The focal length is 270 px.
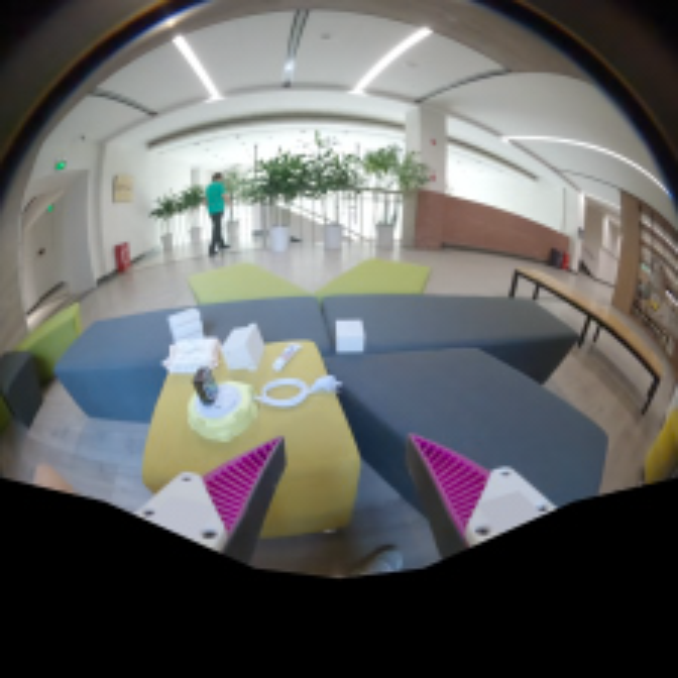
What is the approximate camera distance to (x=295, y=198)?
366.1 cm

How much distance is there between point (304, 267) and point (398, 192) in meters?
2.348

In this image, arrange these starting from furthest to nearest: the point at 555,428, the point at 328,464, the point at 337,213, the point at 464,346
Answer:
the point at 337,213
the point at 464,346
the point at 555,428
the point at 328,464

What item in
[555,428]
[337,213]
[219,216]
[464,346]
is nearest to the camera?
[555,428]

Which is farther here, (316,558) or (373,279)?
(373,279)

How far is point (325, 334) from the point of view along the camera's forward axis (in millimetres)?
843

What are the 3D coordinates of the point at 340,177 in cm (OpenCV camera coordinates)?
(1.7, -245.7, 350.1)

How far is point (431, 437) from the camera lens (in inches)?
19.08

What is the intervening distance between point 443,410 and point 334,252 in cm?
363.3

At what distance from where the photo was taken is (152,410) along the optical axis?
2.647 feet

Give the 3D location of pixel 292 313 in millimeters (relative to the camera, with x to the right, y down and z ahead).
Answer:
(-176, -94, 975)

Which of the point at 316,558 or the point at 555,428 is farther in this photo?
the point at 316,558

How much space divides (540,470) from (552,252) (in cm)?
735.9

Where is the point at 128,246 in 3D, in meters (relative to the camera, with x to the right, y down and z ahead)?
(-3.967, -1.726, 3.512)

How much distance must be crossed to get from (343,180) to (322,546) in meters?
4.233

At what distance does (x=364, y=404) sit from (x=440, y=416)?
0.173 metres

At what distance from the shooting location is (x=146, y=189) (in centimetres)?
383.2

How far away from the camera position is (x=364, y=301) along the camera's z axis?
3.556 feet

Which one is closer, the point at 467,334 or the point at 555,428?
the point at 555,428

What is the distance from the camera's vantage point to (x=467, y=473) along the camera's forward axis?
98 millimetres

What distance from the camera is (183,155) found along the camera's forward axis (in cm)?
455.3

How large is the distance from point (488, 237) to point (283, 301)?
5.339 meters

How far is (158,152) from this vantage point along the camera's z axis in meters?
3.772
